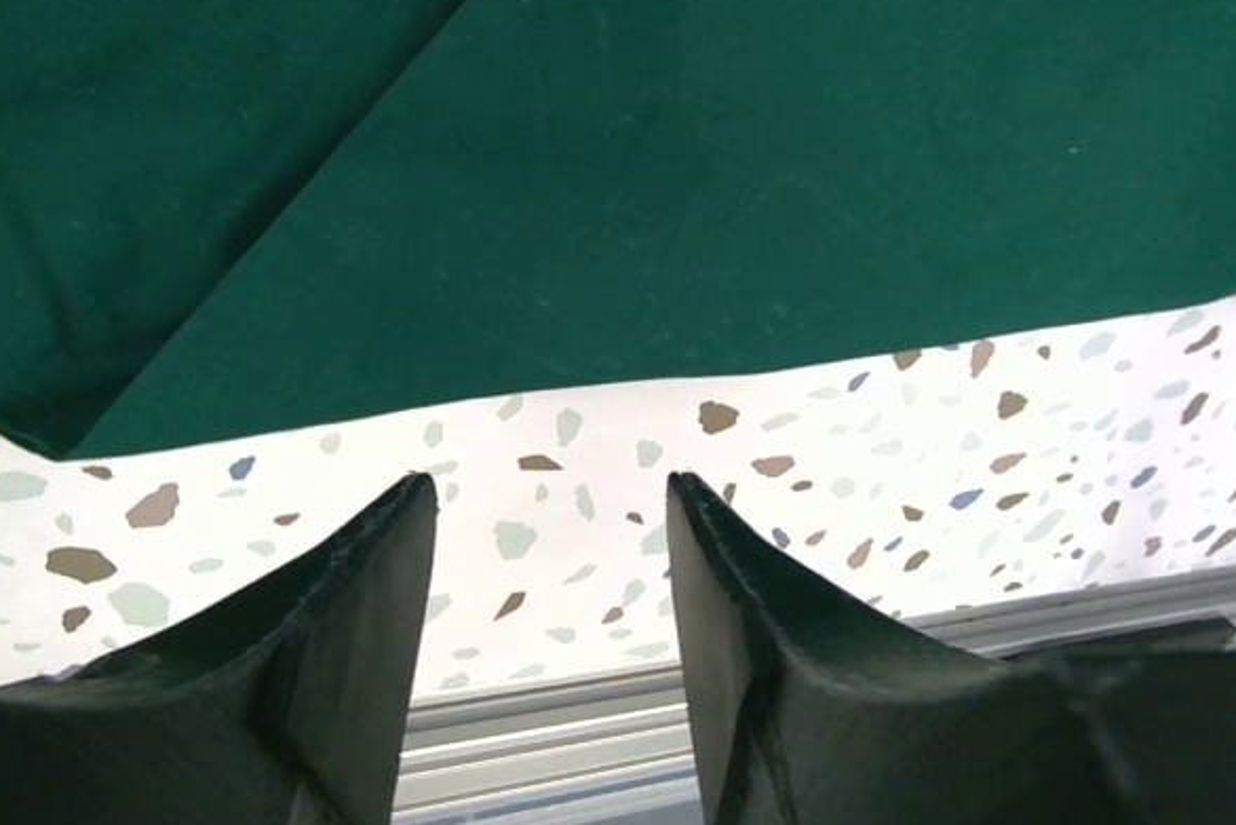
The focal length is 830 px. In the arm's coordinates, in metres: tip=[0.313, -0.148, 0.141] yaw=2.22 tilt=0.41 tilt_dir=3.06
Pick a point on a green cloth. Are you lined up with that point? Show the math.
Green cloth: pixel (792, 98)
Going straight down, the gripper lands at: (462, 246)
Gap right in the picture ≈ 0.094 m
Gap up in the picture ≈ 0.039 m
Picture right, in the arm's axes = (cos(yaw), sin(yaw)) = (cos(2.22), sin(2.22)) = (-0.605, 0.797)
Picture up, in the arm's axes = (-sin(yaw), cos(yaw)) = (-0.797, -0.605)
Move = gap right × picture right + gap up × picture up = 0.094 × (-0.605, 0.797) + 0.039 × (-0.797, -0.605) = (-0.088, 0.051) m
New position = tip + move = (0.313, -0.148) + (-0.088, 0.051) = (0.225, -0.097) m
Distance to move = √((-0.088)² + 0.051²) = 0.102 m
Lined up (within 0.02 m)? 0.102 ≥ 0.02, so no
